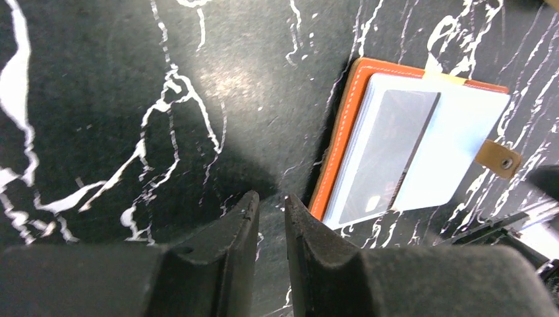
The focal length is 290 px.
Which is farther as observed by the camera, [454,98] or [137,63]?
[454,98]

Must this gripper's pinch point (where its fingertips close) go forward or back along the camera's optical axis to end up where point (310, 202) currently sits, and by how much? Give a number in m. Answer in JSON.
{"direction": "forward", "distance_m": 0.026}

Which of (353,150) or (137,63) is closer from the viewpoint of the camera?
(137,63)

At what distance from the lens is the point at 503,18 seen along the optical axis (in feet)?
0.59

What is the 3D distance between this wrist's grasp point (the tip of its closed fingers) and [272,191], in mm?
6

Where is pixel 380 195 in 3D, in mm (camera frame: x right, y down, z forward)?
(70, 23, 186)

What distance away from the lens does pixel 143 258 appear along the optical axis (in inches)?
1.44

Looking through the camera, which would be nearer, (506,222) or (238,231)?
(238,231)

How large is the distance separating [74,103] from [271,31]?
7.5cm

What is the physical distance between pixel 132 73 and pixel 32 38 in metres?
0.03

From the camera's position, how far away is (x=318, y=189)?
16.1cm

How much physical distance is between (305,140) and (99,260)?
0.12m

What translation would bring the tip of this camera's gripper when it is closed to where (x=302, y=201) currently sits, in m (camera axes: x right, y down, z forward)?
(0.019, 0.006, 0.022)

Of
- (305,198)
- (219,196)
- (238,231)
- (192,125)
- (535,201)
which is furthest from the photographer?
(535,201)

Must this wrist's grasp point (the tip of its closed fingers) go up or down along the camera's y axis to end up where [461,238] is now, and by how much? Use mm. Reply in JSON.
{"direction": "down", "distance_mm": 79}

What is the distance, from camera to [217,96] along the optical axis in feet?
0.38

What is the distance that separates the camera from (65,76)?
0.09 metres

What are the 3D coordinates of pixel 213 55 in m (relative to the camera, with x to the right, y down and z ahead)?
(-0.023, -0.040, 0.106)

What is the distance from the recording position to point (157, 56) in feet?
0.32

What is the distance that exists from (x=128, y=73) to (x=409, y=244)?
284 millimetres

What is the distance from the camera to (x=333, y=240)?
81mm

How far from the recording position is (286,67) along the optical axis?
0.404ft

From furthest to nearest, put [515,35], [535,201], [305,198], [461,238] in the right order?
[535,201], [461,238], [515,35], [305,198]

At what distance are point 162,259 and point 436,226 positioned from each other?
32.1 centimetres

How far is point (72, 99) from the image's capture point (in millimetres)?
92

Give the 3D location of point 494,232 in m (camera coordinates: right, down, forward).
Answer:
(0.306, 0.099, 0.391)

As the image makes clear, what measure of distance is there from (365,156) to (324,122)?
0.03m
